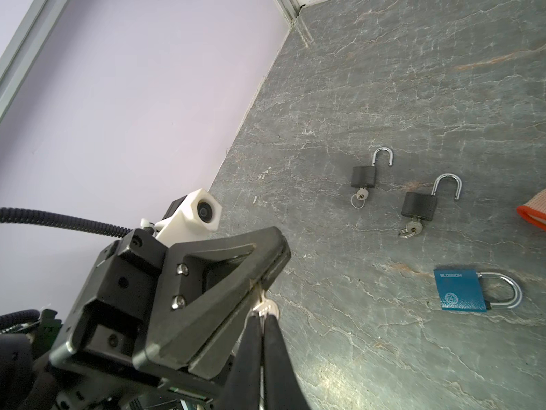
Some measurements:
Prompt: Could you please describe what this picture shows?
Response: A dark robotic gripper reaches over a grey, stone-patterned surface where two black padlocks with keys and a blue padlock are lying, with an orange-edged object at the right.

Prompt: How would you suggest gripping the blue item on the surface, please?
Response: Grip its flat body by opposite edges.

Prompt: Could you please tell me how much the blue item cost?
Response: I'm sorry, but its price can't be told from the photo.

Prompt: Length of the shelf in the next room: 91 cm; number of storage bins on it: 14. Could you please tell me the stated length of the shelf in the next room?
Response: The shelf in the next room is stated to be 91 cm long.

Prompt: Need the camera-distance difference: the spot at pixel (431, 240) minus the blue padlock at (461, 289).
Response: 4 centimetres.

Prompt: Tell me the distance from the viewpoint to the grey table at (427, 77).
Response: 34 centimetres.

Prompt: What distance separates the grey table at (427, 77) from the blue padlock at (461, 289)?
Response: 28 centimetres.

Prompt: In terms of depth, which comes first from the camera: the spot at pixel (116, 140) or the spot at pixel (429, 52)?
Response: The spot at pixel (429, 52).

